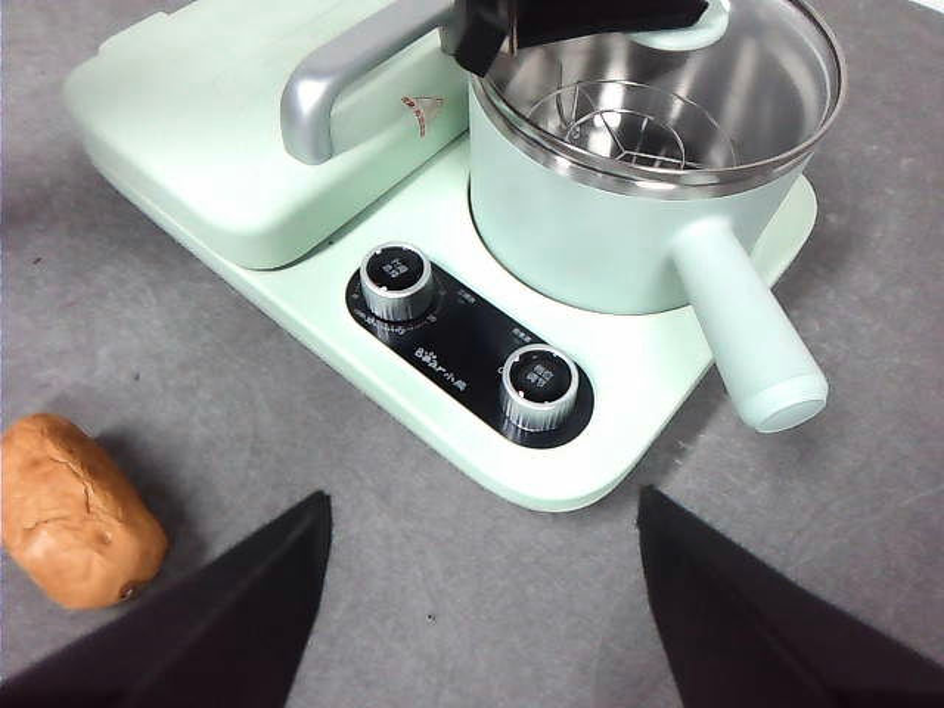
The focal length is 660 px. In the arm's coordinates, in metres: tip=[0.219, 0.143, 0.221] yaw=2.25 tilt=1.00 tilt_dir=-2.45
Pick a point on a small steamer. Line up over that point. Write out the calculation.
Small steamer: at (620, 207)
Spot straight below the gripper: (487, 696)
Gap right in the picture ~ 0.053 m
Gap up in the picture ~ 0.153 m
Picture right, in the arm's axes = (cos(yaw), sin(yaw)) = (cos(2.25), sin(2.25)) = (-0.628, 0.778)
Picture up, in the arm's axes = (-sin(yaw), cos(yaw)) = (-0.778, -0.628)
Move = gap right * picture right + gap up * picture up = 0.053 * (-0.628, 0.778) + 0.153 * (-0.778, -0.628) = (-0.152, -0.055) m
Target = tip + move = (0.219, 0.143) + (-0.152, -0.055) = (0.067, 0.088) m
Distance to move = sqrt((-0.152)**2 + (-0.055)**2) = 0.162 m
Lined up already (within 0.02 m)? 0.162 >= 0.02, so no
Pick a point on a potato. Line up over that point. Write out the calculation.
Potato: at (74, 509)
Spot straight below the gripper: (487, 696)
Gap right in the picture ~ -0.171 m
Gap up in the picture ~ 0.060 m
Picture right, in the arm's axes = (cos(yaw), sin(yaw)) = (cos(2.25), sin(2.25)) = (-0.628, 0.778)
Picture up, in the arm's axes = (-sin(yaw), cos(yaw)) = (-0.778, -0.628)
Move = gap right * picture right + gap up * picture up = -0.171 * (-0.628, 0.778) + 0.060 * (-0.778, -0.628) = (0.061, -0.171) m
Target = tip + move = (0.219, 0.143) + (0.061, -0.171) = (0.280, -0.028) m
Distance to move = sqrt(0.061**2 + (-0.171)**2) = 0.182 m
Lined up already (within 0.02 m)? 0.182 >= 0.02, so no
